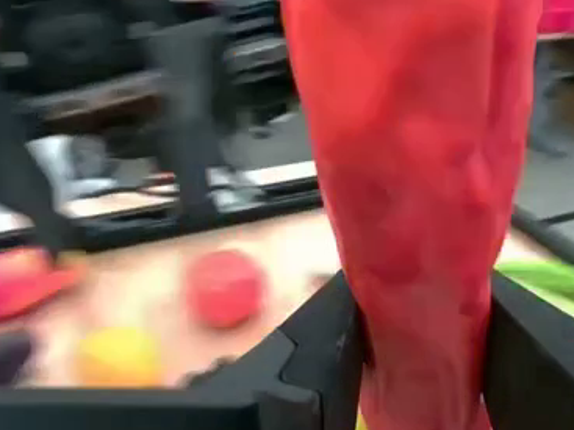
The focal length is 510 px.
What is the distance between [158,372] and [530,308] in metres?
0.382

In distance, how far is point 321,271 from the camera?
1.841 ft

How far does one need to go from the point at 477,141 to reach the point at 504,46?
0.014 meters

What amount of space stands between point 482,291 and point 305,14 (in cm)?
5.2

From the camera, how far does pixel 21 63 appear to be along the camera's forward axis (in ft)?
0.703

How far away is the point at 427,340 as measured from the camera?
84 millimetres

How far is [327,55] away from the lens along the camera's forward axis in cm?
6.6

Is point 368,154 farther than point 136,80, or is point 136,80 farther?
point 136,80

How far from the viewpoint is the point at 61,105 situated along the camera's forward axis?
222mm

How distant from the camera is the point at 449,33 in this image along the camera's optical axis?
0.061m

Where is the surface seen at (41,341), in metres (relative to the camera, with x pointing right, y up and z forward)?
(-0.224, -0.117, 0.509)

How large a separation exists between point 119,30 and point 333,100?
0.572 feet

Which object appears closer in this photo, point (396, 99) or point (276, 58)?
point (396, 99)

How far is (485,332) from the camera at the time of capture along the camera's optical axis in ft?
0.275

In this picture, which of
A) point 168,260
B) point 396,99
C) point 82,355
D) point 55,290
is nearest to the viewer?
point 396,99

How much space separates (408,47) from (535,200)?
2578 mm

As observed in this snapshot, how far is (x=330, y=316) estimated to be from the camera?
79 mm

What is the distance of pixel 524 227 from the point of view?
0.574 metres

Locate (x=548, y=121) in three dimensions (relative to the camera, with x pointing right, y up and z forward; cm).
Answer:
(183.3, 66.0, 330.4)

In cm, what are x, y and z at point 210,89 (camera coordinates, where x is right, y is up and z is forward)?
(-3.2, 5.3, 22.0)

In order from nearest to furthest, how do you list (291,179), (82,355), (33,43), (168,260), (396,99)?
(396,99)
(33,43)
(82,355)
(168,260)
(291,179)

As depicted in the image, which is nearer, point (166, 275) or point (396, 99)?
point (396, 99)

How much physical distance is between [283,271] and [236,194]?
0.175 metres
